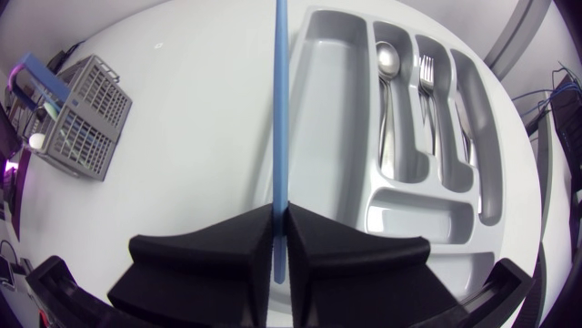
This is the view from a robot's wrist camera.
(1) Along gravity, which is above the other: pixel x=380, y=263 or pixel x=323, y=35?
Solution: Pixel x=380, y=263.
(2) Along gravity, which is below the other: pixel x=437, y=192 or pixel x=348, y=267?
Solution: Pixel x=437, y=192.
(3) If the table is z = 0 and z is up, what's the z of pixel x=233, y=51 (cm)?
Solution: 0.0 centimeters.
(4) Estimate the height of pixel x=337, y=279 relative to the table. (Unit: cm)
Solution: 15.1 centimeters.
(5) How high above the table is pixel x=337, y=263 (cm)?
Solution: 15.4 centimeters.
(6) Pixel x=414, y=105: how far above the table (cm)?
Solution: 2.4 centimeters.
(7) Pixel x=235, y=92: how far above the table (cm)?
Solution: 0.0 centimeters.
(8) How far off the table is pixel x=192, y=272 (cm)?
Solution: 15.5 centimeters.
